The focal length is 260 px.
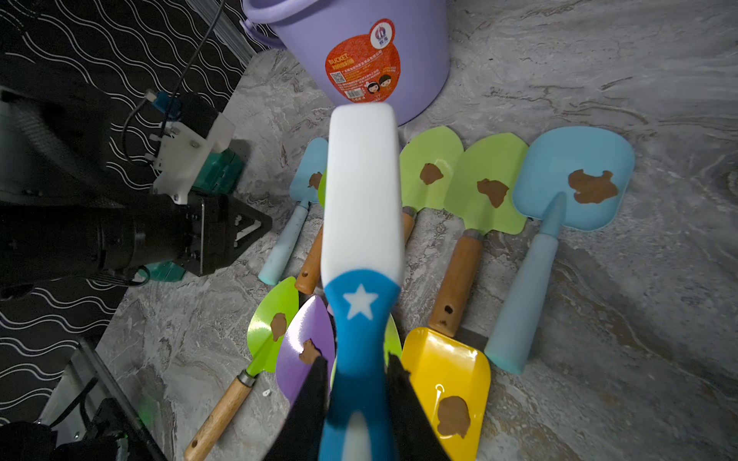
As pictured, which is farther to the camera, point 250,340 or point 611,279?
point 250,340

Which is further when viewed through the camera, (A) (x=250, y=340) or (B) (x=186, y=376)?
(B) (x=186, y=376)

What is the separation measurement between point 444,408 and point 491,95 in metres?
0.300

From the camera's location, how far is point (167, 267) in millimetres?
416

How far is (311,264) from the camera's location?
0.295m

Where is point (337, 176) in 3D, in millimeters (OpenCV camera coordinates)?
(-8, -18, 102)

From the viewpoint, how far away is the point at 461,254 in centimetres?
22.3

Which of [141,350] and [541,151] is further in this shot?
[141,350]

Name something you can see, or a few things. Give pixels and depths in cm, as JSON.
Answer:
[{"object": "blue-and-white brush", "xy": [361, 191], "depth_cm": 9.7}]

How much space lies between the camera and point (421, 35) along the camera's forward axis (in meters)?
0.249

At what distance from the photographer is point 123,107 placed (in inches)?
20.71

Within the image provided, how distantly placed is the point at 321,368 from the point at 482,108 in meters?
0.313

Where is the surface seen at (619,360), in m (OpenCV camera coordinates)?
(0.176, 0.085, 0.173)

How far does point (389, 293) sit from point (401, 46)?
0.246m

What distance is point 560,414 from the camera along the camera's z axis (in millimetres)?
177

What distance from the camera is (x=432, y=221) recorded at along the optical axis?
0.891 ft

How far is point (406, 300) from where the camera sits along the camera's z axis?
25.4 cm

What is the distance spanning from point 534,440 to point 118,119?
0.775 m
